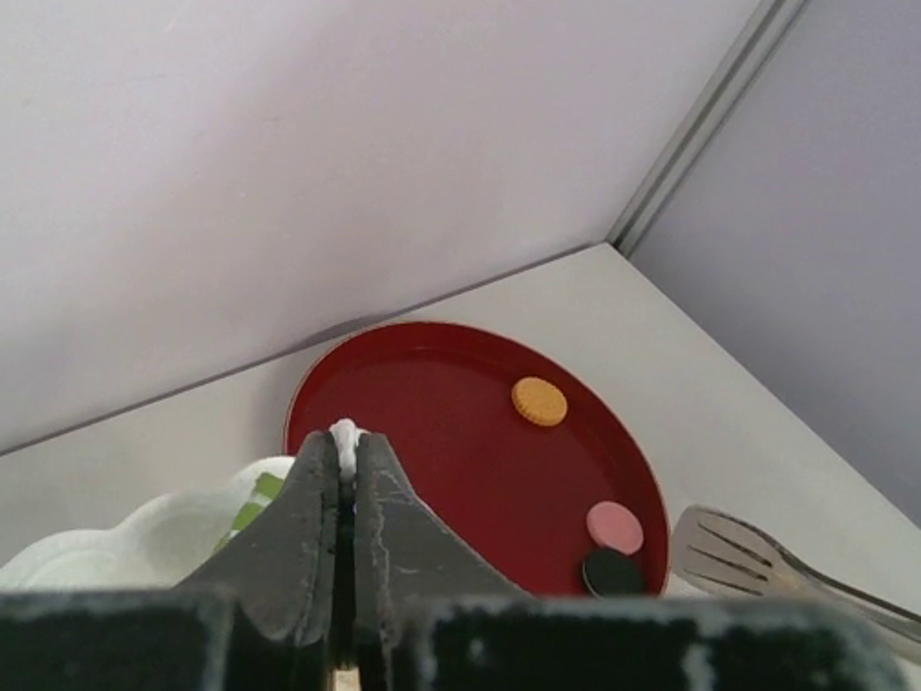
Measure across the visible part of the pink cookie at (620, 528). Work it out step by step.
True size ~ 4.9 cm
Edges: (587, 515), (644, 538)
Apparent size = sqrt((644 - 587)**2 + (538 - 515)**2) = 61 px
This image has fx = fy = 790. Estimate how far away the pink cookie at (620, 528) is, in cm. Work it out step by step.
Distance from the camera = focal length * true size / apparent size = 790 * 4.9 / 61 = 63.5 cm
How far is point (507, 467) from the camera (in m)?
0.62
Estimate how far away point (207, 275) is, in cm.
50.4
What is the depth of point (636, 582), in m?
0.57
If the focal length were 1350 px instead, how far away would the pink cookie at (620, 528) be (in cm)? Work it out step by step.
Distance from the camera = focal length * true size / apparent size = 1350 * 4.9 / 61 = 108.4 cm
